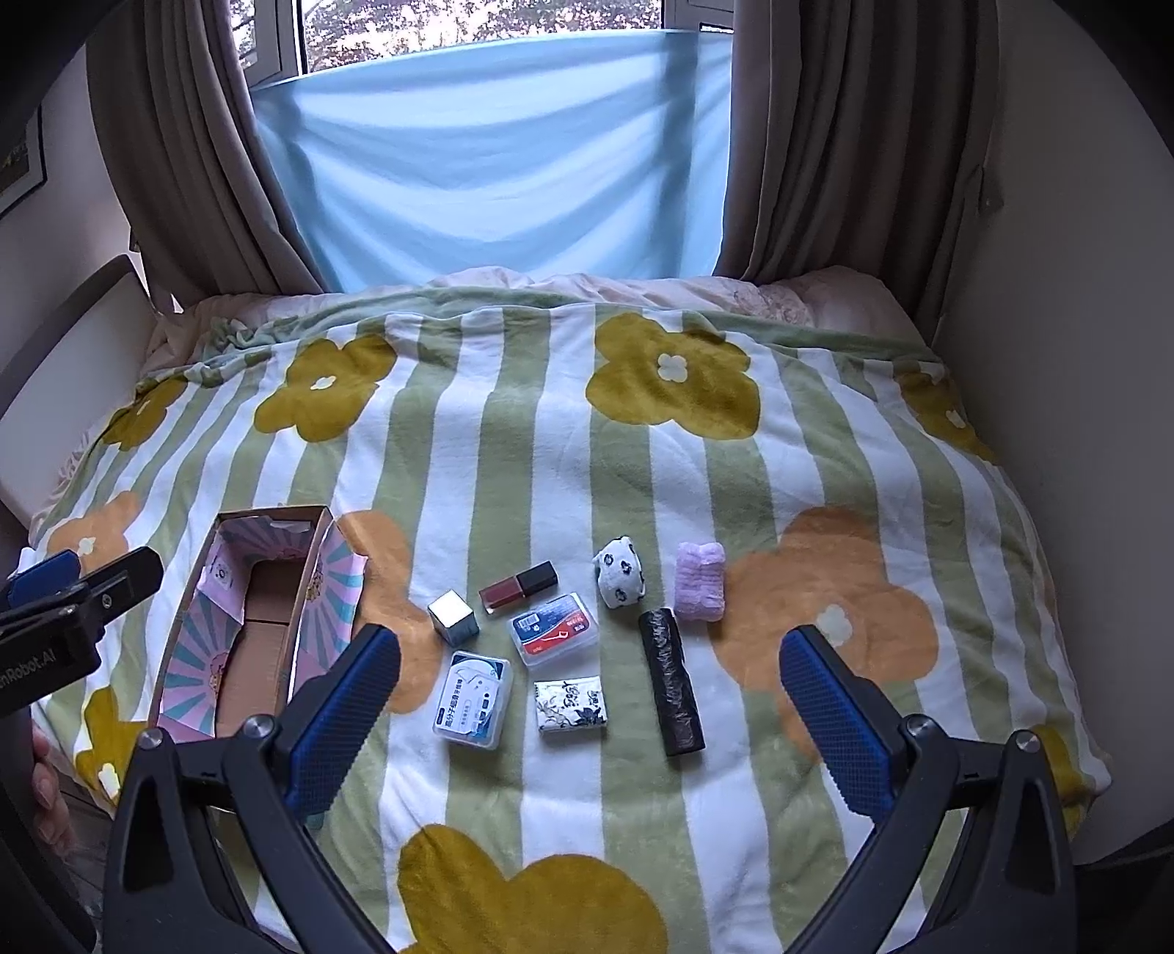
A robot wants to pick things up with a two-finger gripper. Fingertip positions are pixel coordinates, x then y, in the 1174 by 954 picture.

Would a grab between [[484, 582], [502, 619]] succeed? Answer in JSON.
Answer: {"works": true}

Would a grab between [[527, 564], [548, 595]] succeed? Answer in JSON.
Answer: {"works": true}

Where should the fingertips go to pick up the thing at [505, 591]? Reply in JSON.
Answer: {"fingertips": [[511, 571], [528, 606]]}

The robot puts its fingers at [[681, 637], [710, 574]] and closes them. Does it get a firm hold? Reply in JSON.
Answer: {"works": false, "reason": "finger_hits_object"}

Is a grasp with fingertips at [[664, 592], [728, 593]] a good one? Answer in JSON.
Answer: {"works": true}

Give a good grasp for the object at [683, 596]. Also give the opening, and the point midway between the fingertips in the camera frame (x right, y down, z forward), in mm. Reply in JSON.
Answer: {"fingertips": [[664, 583], [728, 586]], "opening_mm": 68, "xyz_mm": [117, 89, 453]}

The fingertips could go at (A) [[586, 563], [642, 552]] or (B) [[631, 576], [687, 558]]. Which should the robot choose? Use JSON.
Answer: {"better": "A", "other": "finger_hits_object"}

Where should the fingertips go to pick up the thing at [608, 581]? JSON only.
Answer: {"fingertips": [[588, 583], [647, 569]]}

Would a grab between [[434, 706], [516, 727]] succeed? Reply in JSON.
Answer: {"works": true}

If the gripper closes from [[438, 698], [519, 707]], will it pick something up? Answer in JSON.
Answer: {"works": true}

